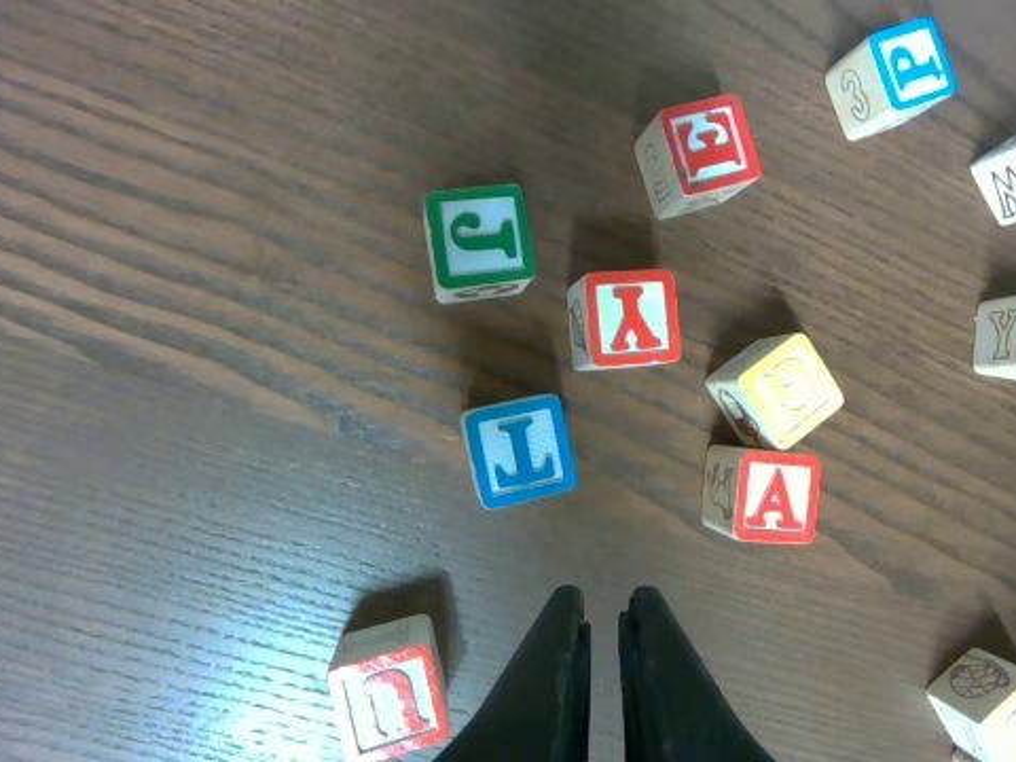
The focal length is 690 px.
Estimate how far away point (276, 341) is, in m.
0.223
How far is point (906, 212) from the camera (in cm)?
28.1
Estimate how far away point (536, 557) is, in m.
0.241
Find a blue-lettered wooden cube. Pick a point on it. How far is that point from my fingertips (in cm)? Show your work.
Where the fingertips would meet: pixel (592, 625), depth ≈ 9.5 cm
Blue-lettered wooden cube: pixel (517, 437), depth ≈ 21.0 cm
Forward = object depth - fingertip depth = 21.0 - 9.5 = 11.5 cm
Right of the fingertips ≈ -2.4 cm
Down from the fingertips ≈ -1.7 cm
Distance = sqrt(forward^2 + right^2 + down^2) = sqrt(11.5^2 + (-2.4)^2 + (-1.7)^2) = 11.9 cm
